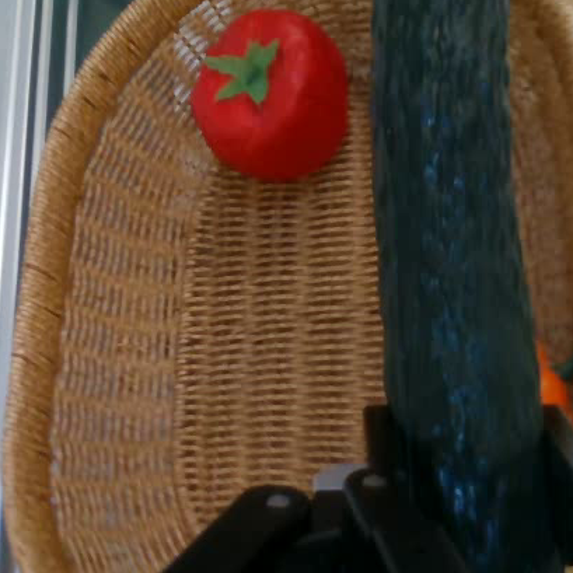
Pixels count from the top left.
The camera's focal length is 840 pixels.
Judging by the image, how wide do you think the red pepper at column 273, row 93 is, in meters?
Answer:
0.074 meters.
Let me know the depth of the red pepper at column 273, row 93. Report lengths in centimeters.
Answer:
38.2 centimeters.
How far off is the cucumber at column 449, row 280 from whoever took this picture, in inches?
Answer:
6.1 inches.
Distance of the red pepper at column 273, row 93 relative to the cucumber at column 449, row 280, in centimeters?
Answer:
24.9 centimeters.
